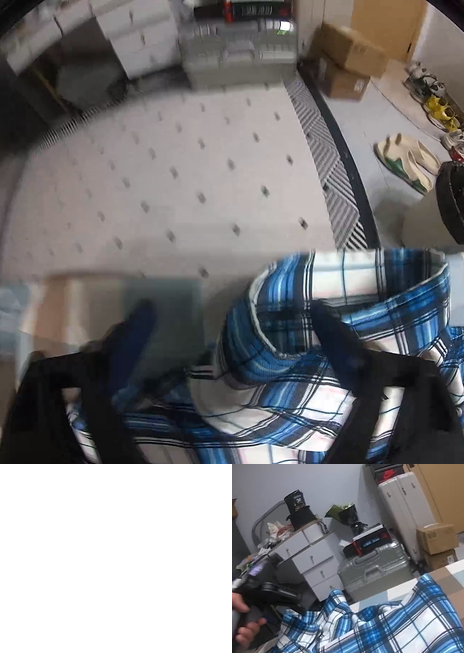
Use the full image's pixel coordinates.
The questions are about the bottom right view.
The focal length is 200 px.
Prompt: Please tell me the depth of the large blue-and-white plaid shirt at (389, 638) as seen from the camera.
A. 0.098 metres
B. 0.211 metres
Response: B

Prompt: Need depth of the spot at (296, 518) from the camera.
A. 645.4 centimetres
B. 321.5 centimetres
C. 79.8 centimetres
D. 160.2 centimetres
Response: D

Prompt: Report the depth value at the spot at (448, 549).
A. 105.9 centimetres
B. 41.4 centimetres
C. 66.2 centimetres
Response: A

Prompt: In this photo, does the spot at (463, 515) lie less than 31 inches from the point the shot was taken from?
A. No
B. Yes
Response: A

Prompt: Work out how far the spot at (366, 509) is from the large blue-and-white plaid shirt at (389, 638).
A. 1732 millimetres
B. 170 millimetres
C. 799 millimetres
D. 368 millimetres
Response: A

